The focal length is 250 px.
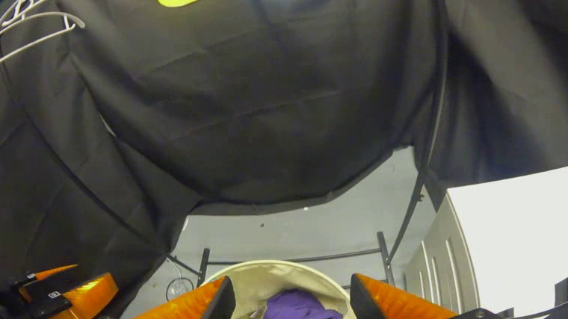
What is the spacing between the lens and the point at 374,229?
94.0 centimetres

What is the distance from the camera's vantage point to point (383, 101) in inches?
37.08

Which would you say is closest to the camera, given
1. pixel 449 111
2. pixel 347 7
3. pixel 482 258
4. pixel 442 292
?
pixel 482 258

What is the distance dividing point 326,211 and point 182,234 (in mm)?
761

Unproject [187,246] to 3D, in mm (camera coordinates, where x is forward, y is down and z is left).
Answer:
(1072, 496, 495)

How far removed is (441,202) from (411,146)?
0.419m

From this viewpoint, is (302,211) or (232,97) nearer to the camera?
(232,97)

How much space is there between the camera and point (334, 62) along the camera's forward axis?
2.736 feet

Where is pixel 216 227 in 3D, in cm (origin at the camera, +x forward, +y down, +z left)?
(112.9, 38.5, 34.3)

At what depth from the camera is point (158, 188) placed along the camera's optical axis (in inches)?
39.64

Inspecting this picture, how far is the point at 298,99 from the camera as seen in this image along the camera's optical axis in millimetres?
895

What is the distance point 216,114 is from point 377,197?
830 millimetres

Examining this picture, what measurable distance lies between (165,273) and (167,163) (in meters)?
0.756

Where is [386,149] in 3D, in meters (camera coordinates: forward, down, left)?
(1.111, -0.064, -0.508)

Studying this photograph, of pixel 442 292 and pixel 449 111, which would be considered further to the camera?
pixel 449 111

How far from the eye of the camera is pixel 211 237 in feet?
3.559

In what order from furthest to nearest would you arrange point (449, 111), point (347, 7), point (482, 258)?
point (449, 111), point (347, 7), point (482, 258)

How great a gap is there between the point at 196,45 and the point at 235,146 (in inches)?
19.36

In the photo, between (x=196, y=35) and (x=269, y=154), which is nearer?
(x=196, y=35)

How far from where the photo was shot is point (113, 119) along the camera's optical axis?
2.806 feet

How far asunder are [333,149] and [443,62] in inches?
29.97

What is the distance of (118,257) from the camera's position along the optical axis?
33.50 inches

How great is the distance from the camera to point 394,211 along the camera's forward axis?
98.0 cm
